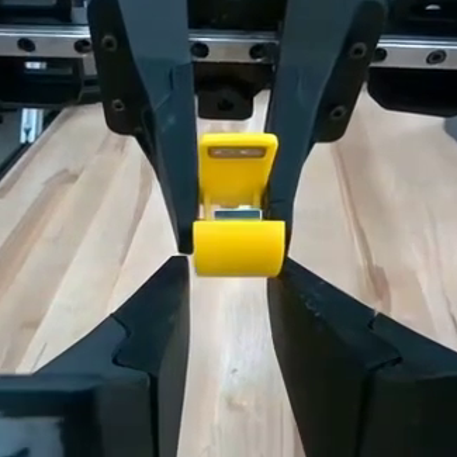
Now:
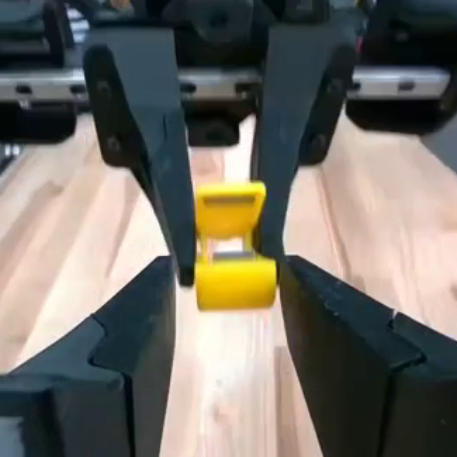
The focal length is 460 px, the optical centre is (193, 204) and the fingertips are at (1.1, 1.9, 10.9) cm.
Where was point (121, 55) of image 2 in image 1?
[128, 3]
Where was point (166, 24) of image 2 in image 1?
out of view
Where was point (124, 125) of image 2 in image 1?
[129, 84]
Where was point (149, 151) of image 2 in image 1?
[153, 107]
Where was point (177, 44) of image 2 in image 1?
out of view
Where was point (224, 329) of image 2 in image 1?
[238, 317]
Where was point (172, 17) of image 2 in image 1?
out of view
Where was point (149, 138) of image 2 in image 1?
[154, 93]
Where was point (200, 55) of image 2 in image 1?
[214, 15]
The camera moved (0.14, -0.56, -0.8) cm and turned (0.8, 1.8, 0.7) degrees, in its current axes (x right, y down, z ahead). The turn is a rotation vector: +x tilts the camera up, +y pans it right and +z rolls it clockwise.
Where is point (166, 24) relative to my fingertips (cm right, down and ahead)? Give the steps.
In image 1: out of view, so can't triangulate
Estimated depth ≈ 15.0 cm
Right of the camera = (x − centre x) × depth / focal length = (166 − 193) × 15.0 / 460 = -0.9 cm
Down from the camera = (y − centre y) × depth / focal length = (24 − 204) × 15.0 / 460 = -5.9 cm
From the fingertips = (right, down, depth) − fingertips = (-0.9, -5.9, 15.0) − (1.1, 1.9, 10.9) = (-2.0, -7.8, 4.1) cm
Between the fingers? no
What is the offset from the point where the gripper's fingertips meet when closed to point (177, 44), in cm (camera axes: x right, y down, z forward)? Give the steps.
In image 1: out of view, so can't triangulate
Estimated depth ≈ 15.9 cm
Right of the camera = (x − centre x) × depth / focal length = (177 − 193) × 15.9 / 460 = -0.6 cm
Down from the camera = (y − centre y) × depth / focal length = (44 − 204) × 15.9 / 460 = -5.5 cm
From the fingertips = (right, down, depth) − fingertips = (-0.6, -5.5, 15.9) − (1.1, 1.9, 10.9) = (-1.7, -7.4, 5.0) cm
Between the fingers? no
